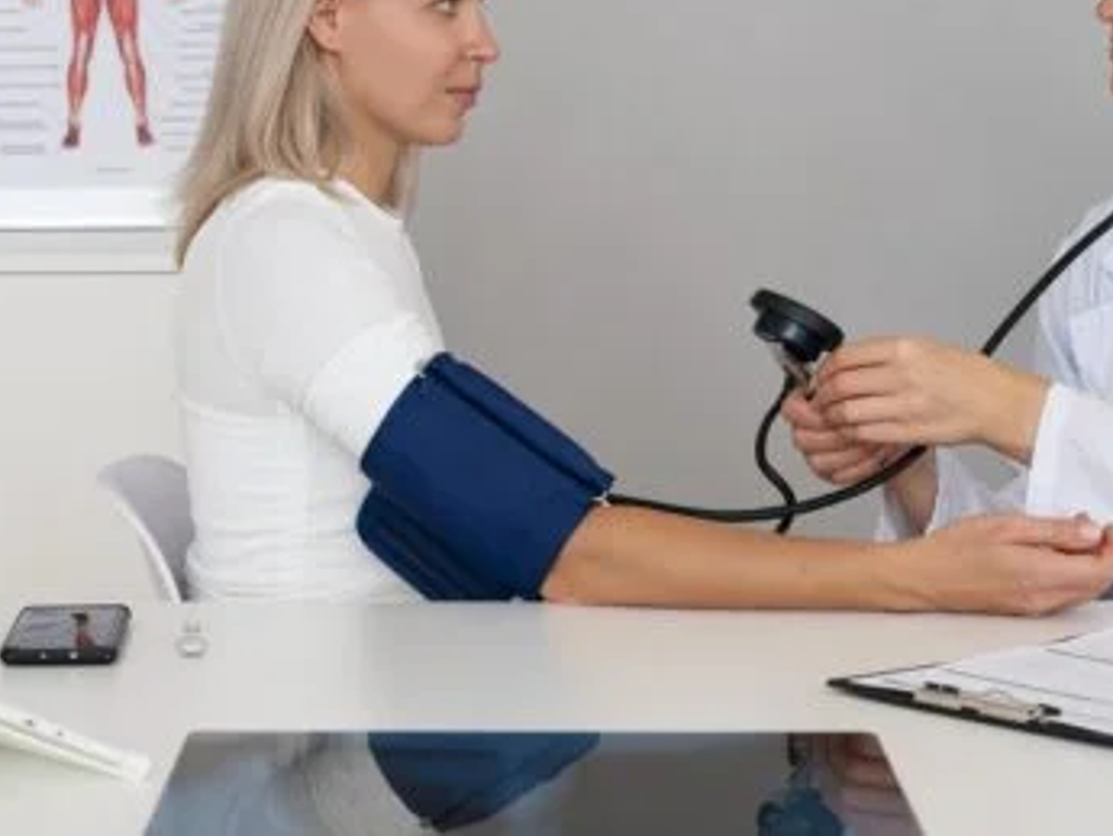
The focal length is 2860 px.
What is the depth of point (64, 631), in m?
2.17
